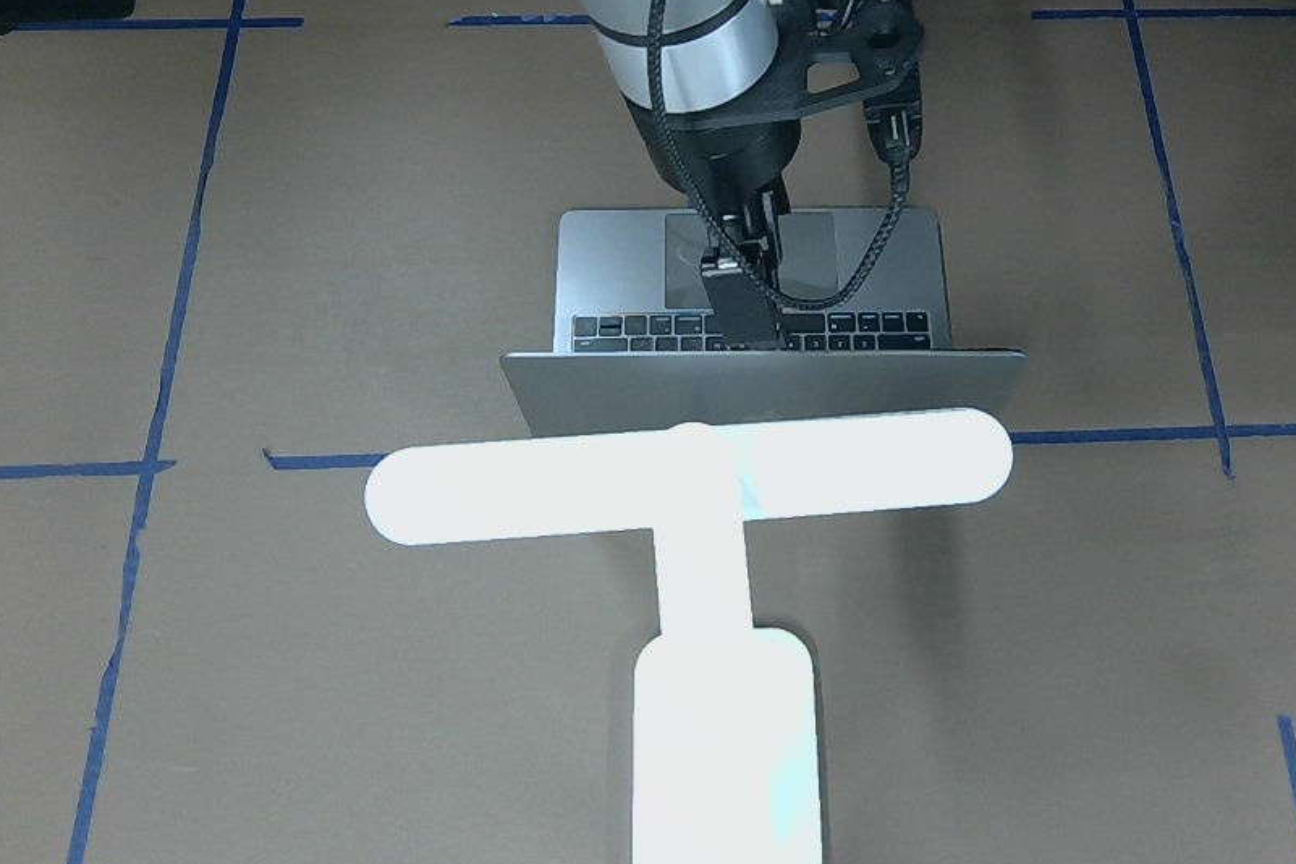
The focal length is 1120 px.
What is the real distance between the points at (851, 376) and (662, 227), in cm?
29.8
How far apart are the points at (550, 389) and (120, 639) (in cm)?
37.5
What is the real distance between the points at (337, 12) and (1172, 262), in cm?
74.9
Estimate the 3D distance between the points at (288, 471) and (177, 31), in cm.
42.4
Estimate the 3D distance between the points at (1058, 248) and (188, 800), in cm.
74.4
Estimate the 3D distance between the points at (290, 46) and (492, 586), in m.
0.512
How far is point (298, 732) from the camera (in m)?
0.748
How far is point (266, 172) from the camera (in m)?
0.918
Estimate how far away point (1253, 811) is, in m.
0.745
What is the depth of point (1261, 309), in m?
0.906
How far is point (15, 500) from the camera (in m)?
0.797
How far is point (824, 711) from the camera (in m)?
0.758
